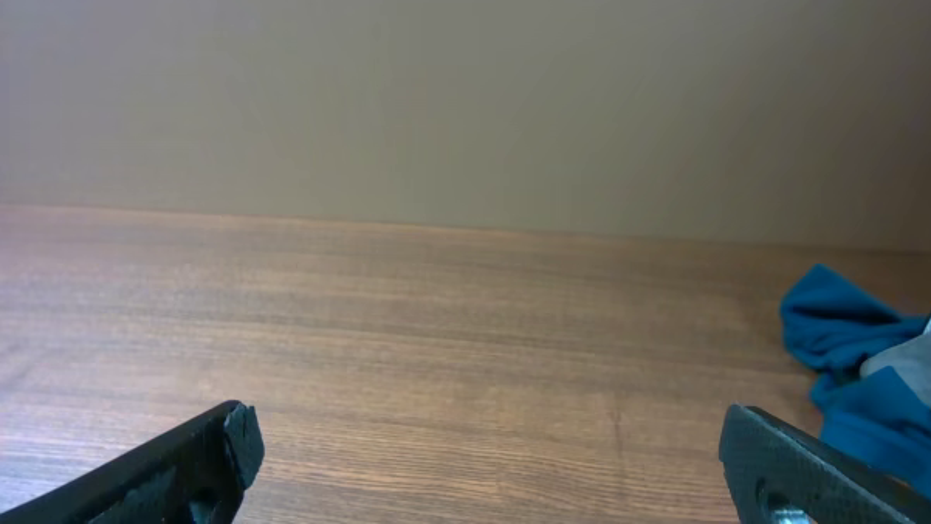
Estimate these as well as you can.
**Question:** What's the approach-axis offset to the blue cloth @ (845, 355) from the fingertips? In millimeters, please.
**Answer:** roughly 235mm

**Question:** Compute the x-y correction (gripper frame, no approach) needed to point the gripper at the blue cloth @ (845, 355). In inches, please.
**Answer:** right 10.4in, down 6.3in

